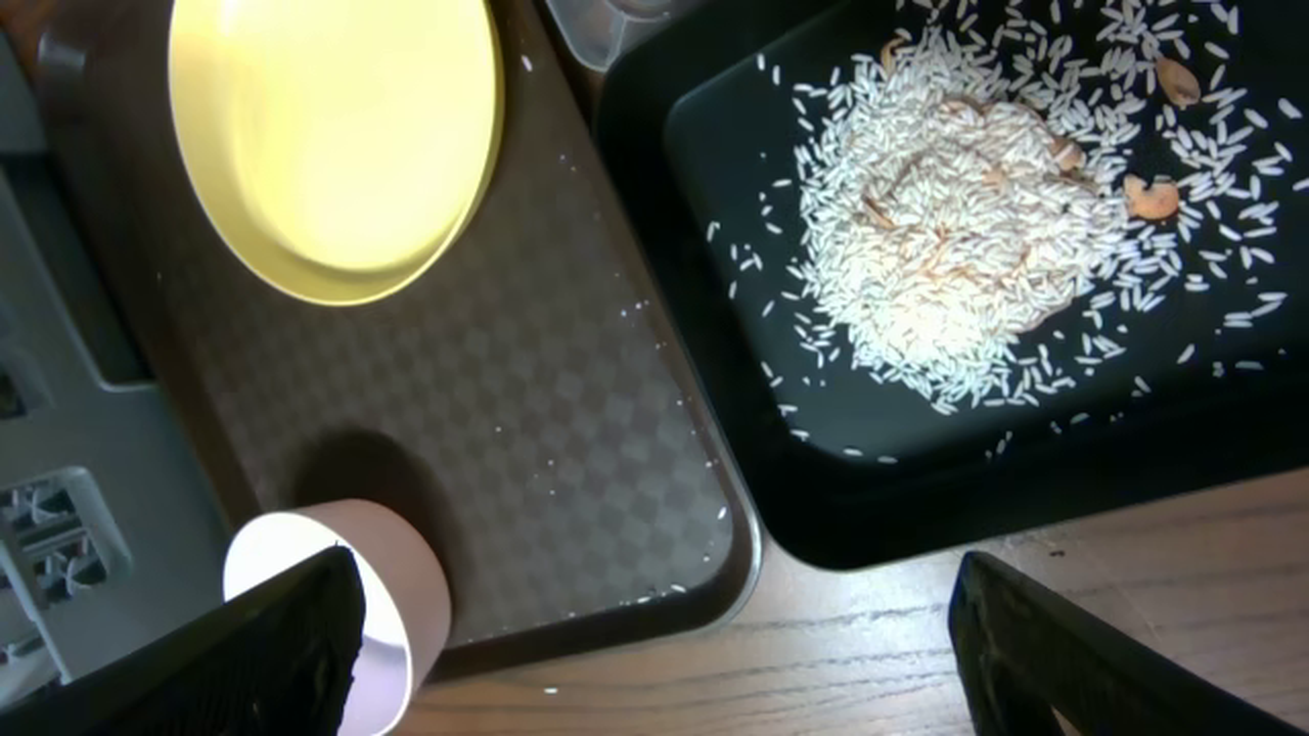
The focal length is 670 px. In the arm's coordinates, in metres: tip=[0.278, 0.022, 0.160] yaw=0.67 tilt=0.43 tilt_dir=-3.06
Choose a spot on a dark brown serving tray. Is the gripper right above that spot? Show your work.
Dark brown serving tray: at (483, 401)
Going straight down, the gripper lands at: (814, 377)
Error right in the image ≈ -0.150 m
Error up in the image ≈ -0.024 m
Image right, in the arm's axes = (cos(yaw), sin(yaw)) = (cos(0.67), sin(0.67)) = (0.784, 0.621)
Image up, in the arm's axes = (-sin(yaw), cos(yaw)) = (-0.621, 0.784)
Move = error right * image right + error up * image up = -0.150 * (0.784, 0.621) + (-0.024) * (-0.621, 0.784) = (-0.103, -0.112) m
Target = tip + move = (0.278, 0.022) + (-0.103, -0.112) = (0.175, -0.090) m
Length of the move = sqrt((-0.103)^2 + (-0.112)^2) = 0.152 m
Lined up (within 0.02 m)? 0.152 >= 0.02, so no
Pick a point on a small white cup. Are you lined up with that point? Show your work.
Small white cup: at (283, 538)
Going straight down, the gripper lands at: (814, 377)
Error right in the image ≈ -0.235 m
Error up in the image ≈ -0.088 m
Image right, in the arm's axes = (cos(yaw), sin(yaw)) = (cos(0.67), sin(0.67)) = (0.784, 0.621)
Image up, in the arm's axes = (-sin(yaw), cos(yaw)) = (-0.621, 0.784)
Move = error right * image right + error up * image up = -0.235 * (0.784, 0.621) + (-0.088) * (-0.621, 0.784) = (-0.130, -0.215) m
Target = tip + move = (0.278, 0.022) + (-0.130, -0.215) = (0.148, -0.193) m
Length of the move = sqrt((-0.130)^2 + (-0.215)^2) = 0.251 m
Lined up (within 0.02 m)? 0.251 >= 0.02, so no
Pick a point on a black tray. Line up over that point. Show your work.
Black tray: at (855, 512)
Going straight down, the gripper lands at: (814, 377)
Error right in the image ≈ 0.019 m
Error up in the image ≈ -0.049 m
Image right, in the arm's axes = (cos(yaw), sin(yaw)) = (cos(0.67), sin(0.67)) = (0.784, 0.621)
Image up, in the arm's axes = (-sin(yaw), cos(yaw)) = (-0.621, 0.784)
Move = error right * image right + error up * image up = 0.019 * (0.784, 0.621) + (-0.049) * (-0.621, 0.784) = (0.045, -0.027) m
Target = tip + move = (0.278, 0.022) + (0.045, -0.027) = (0.323, -0.005) m
Length of the move = sqrt(0.045^2 + (-0.027)^2) = 0.052 m
Lined up before the move (within 0.02 m)? 0.052 >= 0.02, so no
